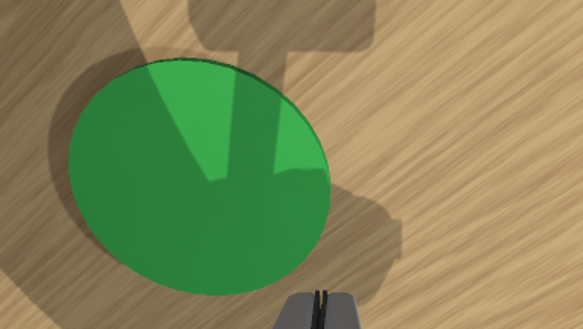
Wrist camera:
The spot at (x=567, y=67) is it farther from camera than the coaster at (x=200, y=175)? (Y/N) N.
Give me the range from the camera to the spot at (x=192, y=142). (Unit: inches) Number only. 9.3
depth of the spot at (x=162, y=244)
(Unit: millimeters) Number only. 256
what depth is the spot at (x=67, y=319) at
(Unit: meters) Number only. 0.284
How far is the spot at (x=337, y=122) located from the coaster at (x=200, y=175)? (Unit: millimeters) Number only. 55
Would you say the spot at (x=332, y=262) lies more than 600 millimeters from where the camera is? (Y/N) N.
